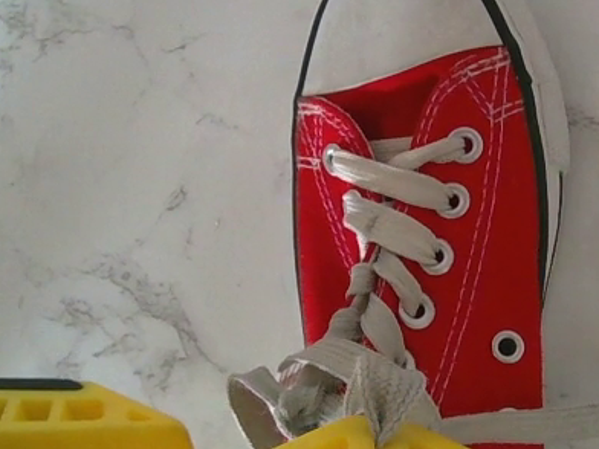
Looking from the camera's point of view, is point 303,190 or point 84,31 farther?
point 84,31

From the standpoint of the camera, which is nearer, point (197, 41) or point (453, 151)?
point (453, 151)

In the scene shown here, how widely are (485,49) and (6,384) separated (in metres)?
0.16

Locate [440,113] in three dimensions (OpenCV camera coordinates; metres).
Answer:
(0.039, -0.030, 0.160)

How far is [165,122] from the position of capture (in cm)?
28.4

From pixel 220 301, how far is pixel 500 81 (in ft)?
0.48

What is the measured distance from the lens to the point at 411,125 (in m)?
0.17

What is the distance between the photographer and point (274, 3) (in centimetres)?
25.6

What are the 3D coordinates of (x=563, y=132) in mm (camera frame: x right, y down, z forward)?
(76, -27, 166)

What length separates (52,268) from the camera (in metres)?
0.32

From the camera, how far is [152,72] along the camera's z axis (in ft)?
0.96

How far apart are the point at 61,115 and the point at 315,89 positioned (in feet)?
0.62

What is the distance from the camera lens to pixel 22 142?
13.64 inches

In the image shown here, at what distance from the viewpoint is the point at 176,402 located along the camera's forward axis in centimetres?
26.1

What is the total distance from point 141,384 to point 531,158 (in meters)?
0.20

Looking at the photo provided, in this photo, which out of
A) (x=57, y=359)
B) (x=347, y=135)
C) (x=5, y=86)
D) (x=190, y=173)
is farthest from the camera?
(x=5, y=86)

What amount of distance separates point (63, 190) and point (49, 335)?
7.3cm

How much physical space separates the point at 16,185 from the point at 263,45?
0.564 feet

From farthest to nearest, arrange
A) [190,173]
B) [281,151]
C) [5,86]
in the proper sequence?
[5,86] > [190,173] > [281,151]

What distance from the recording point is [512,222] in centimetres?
15.3

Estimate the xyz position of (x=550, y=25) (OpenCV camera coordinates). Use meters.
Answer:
(0.082, -0.065, 0.187)

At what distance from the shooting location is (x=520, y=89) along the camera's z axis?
0.16 m

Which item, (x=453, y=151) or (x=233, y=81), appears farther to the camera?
(x=233, y=81)
